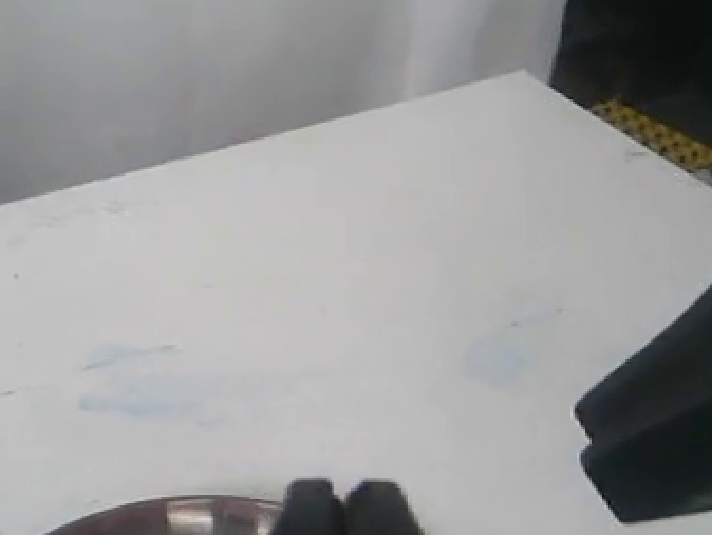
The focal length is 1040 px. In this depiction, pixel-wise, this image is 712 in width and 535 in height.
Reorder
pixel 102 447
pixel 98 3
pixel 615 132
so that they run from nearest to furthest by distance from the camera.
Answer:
pixel 102 447, pixel 98 3, pixel 615 132

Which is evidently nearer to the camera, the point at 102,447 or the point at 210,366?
the point at 102,447

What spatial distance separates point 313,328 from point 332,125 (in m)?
0.287

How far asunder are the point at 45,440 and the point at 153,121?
1.309 ft

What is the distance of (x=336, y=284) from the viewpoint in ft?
2.263

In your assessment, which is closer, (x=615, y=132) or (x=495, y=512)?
(x=495, y=512)

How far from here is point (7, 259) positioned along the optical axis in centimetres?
67.8

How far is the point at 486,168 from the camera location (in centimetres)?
85.3

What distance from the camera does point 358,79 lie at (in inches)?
38.97

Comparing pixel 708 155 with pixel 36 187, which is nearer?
pixel 36 187

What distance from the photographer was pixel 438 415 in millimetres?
598

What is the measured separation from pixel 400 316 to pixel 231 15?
33.6 centimetres

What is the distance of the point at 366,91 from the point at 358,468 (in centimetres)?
52.9

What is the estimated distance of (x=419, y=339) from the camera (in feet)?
2.143

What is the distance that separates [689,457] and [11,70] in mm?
665

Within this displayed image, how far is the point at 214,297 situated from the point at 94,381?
4.29 inches

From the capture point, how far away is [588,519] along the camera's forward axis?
553mm

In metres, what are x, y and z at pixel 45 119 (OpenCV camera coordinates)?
(-0.244, -0.116, 0.812)

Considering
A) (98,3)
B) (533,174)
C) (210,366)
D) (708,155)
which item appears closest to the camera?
(210,366)

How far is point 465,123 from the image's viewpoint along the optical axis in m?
0.917

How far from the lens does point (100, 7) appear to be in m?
0.789

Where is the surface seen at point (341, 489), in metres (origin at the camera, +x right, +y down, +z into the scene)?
(-0.007, 0.111, 0.517)

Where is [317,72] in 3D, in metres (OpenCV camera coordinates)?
(-0.035, -0.179, 0.957)
